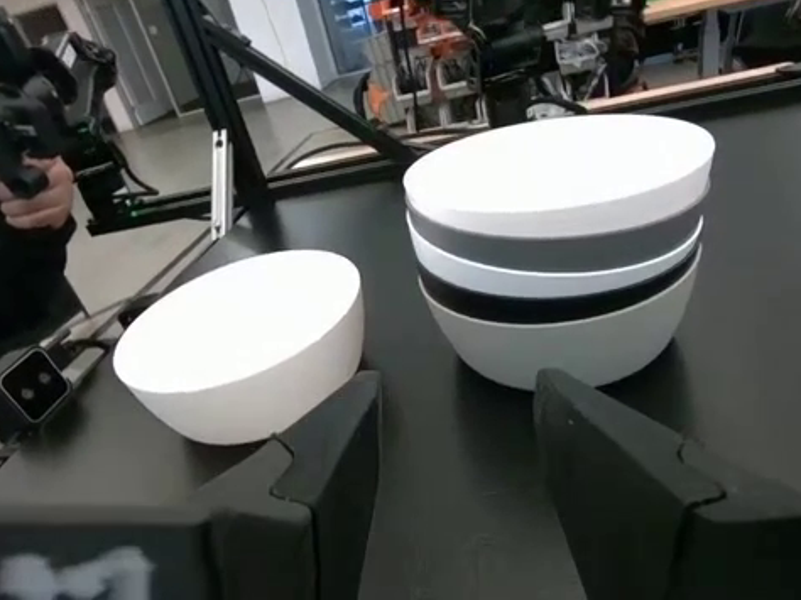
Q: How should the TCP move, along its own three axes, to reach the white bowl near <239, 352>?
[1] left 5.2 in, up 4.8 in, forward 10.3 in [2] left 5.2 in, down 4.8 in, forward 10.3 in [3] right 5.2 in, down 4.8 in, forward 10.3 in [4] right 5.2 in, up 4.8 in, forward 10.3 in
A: [2] left 5.2 in, down 4.8 in, forward 10.3 in
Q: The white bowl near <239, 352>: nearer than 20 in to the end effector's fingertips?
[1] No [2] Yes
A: [2] Yes
